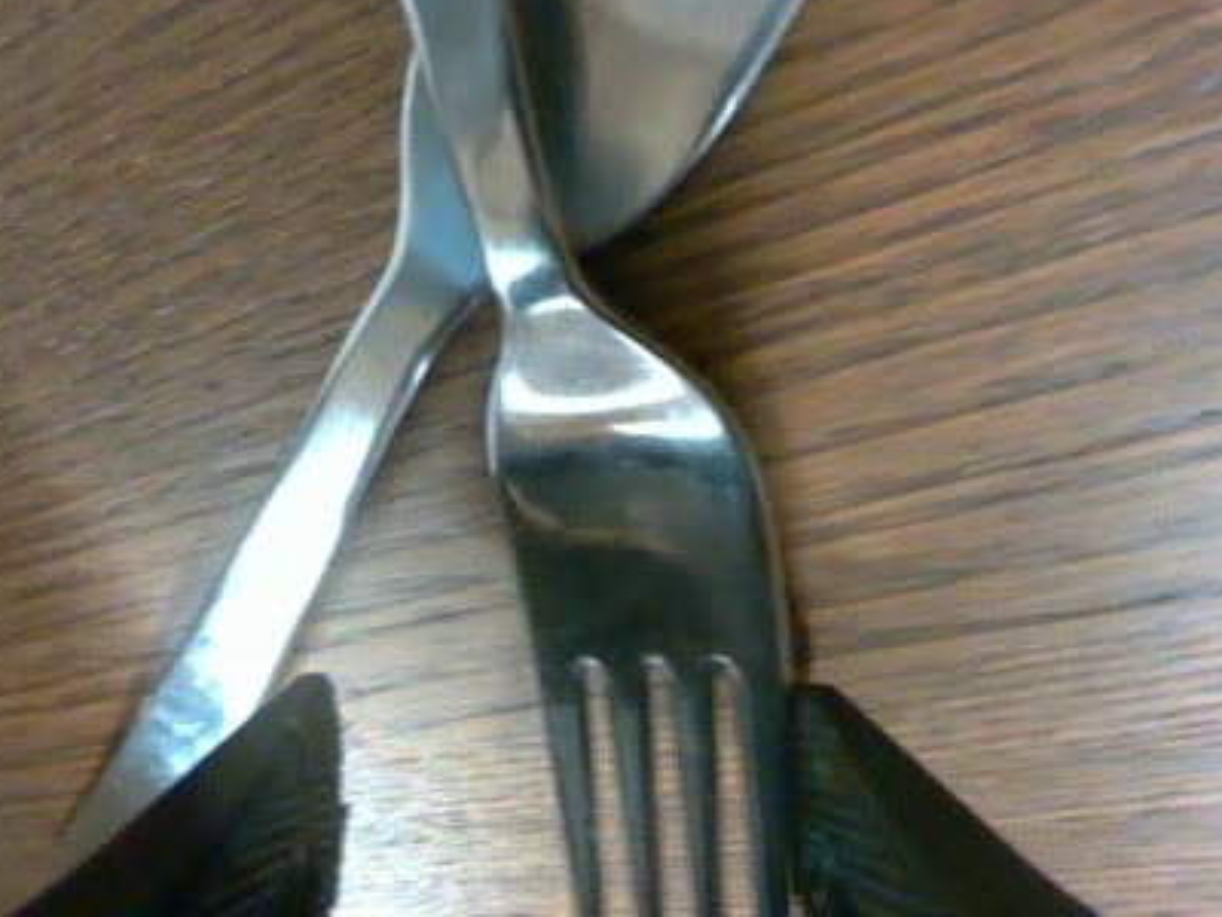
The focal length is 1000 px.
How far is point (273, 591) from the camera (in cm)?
11.4
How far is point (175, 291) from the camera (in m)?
0.10
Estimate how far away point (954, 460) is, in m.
0.09
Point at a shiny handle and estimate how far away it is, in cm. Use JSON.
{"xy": [221, 673], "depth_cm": 12.2}
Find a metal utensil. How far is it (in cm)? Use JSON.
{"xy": [658, 29], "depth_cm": 7.8}
